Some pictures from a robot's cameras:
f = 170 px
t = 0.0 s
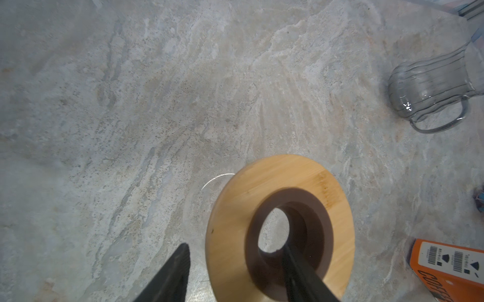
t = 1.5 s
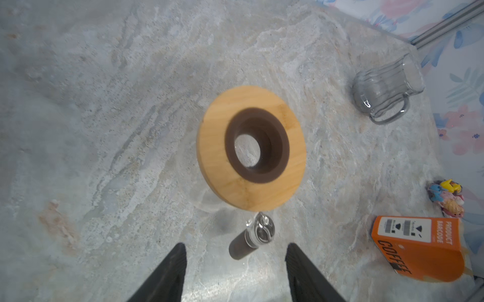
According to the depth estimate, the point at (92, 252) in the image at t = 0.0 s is 16.9 cm from the camera.
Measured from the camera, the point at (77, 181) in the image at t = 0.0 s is 17.1 cm away.
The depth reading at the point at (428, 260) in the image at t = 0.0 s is 28.3 cm.
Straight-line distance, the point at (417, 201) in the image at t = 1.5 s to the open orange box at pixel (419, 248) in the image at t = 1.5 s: 21.9 cm.
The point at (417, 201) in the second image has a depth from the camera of 43.4 cm.
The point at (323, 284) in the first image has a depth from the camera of 6.4 cm.
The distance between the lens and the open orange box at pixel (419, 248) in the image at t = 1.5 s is 28.5 cm.
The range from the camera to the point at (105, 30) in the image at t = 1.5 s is 22.4 cm.
